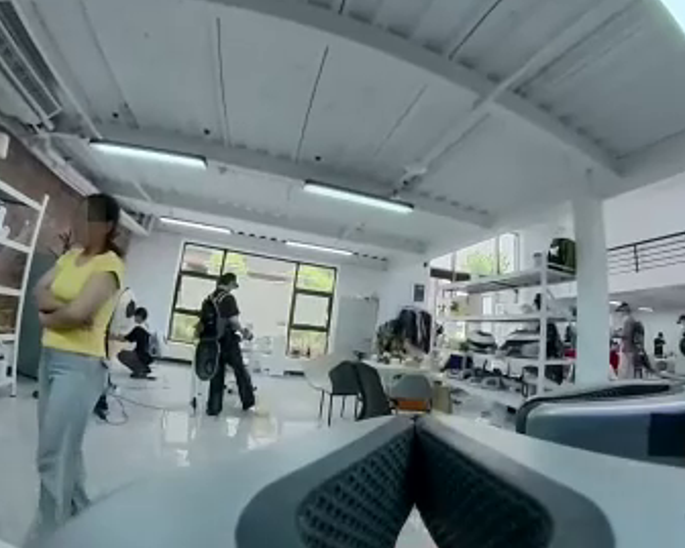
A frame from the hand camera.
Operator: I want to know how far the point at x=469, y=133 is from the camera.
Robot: Approximately 242cm.
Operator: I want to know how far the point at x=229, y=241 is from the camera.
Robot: Approximately 575cm.
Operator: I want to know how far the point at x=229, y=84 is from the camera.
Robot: Approximately 230cm.
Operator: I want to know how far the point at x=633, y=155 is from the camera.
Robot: Approximately 195cm.
